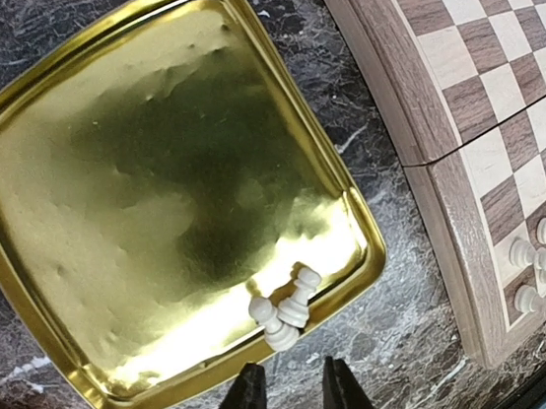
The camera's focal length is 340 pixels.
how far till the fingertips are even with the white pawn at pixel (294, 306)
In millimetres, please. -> 54 millimetres ahead.
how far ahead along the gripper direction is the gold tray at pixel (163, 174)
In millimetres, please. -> Estimated 75 millimetres.
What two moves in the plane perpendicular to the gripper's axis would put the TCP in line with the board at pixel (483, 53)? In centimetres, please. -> You'd move 10.5 centimetres right and 9.6 centimetres up.
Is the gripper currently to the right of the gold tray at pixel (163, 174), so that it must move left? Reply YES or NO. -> YES
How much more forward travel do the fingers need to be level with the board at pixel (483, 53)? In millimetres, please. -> Roughly 111 millimetres.
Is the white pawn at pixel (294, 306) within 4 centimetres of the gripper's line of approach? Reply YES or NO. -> YES
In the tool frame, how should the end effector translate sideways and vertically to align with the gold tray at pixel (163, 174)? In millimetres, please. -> Shift 60 millimetres left and 36 millimetres up.
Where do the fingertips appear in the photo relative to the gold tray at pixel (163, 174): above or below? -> In the photo, the fingertips are below the gold tray at pixel (163, 174).
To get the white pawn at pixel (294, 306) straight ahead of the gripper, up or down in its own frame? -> The gripper should go down.
